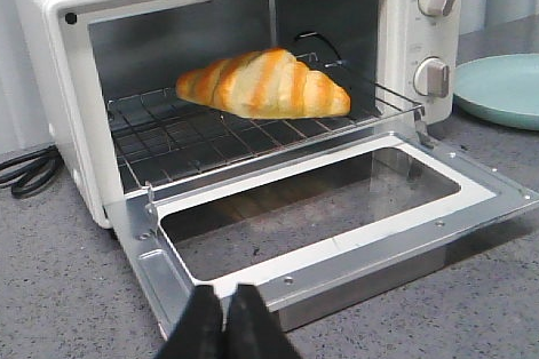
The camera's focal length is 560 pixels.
**Question:** Does the pale blue plate at (522, 90) or the oven at (320, 210) sit farther from the camera?
**Answer:** I'd go with the pale blue plate.

**Question:** The bread at (264, 84) is how far from the oven at (320, 210)?
**Answer:** It's about 11.8cm.

**Question:** Okay, and how long is the bread at (264, 84)?
**Answer:** Maybe 14.1cm.

**Question:** If I'm looking through this camera, how far away is the bread at (264, 84)?
**Answer:** Depth: 44.8cm.

